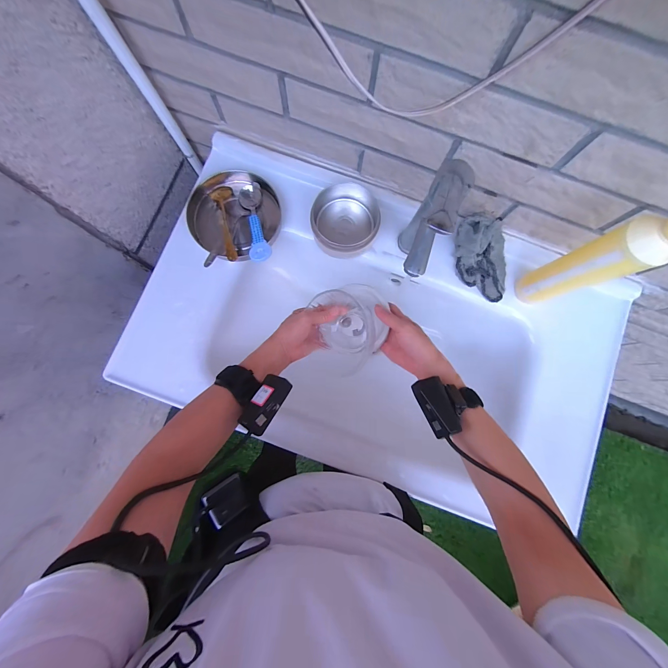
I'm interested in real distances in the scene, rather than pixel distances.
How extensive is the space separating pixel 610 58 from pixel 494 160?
143mm

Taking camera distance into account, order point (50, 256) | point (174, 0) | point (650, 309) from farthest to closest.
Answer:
point (650, 309) > point (50, 256) > point (174, 0)

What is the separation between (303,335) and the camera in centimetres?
42.6

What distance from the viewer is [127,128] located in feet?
1.675

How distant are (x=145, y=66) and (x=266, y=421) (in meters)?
0.579

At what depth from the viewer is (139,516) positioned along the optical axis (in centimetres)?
23.2

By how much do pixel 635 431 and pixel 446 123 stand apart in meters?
1.866

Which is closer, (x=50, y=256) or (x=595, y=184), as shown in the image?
(x=595, y=184)

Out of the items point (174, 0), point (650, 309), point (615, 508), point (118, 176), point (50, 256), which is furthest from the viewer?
point (615, 508)

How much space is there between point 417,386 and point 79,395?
2.252ft

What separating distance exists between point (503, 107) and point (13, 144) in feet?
1.968

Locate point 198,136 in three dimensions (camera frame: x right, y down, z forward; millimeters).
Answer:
(-278, -406, 602)

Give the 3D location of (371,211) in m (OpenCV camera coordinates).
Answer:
(0.067, -0.217, 0.518)

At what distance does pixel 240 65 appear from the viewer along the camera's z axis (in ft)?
1.333

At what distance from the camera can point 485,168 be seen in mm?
413

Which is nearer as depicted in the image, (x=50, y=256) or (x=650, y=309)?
(x=50, y=256)

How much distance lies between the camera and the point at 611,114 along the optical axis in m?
0.301

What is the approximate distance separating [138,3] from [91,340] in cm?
54.4

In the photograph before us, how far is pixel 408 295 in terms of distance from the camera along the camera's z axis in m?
0.562

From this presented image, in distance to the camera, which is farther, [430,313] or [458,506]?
[430,313]

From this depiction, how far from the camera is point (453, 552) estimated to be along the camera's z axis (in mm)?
1167

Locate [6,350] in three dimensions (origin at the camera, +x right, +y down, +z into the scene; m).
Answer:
(-0.490, 0.025, 0.438)

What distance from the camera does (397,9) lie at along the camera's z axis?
286 millimetres
